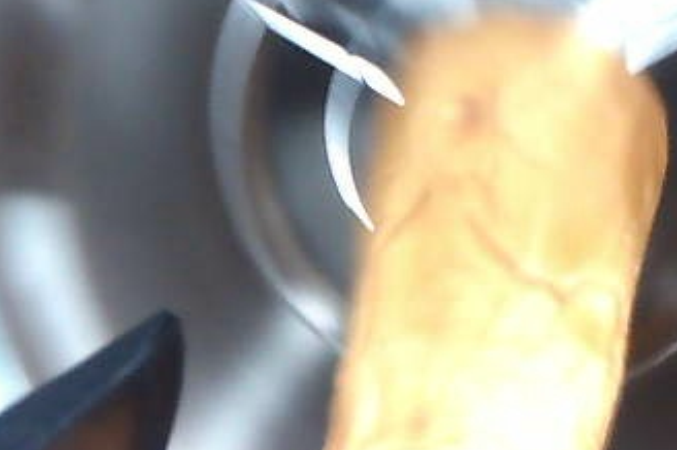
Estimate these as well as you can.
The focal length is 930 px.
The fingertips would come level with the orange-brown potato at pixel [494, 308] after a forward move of 1.8 cm.
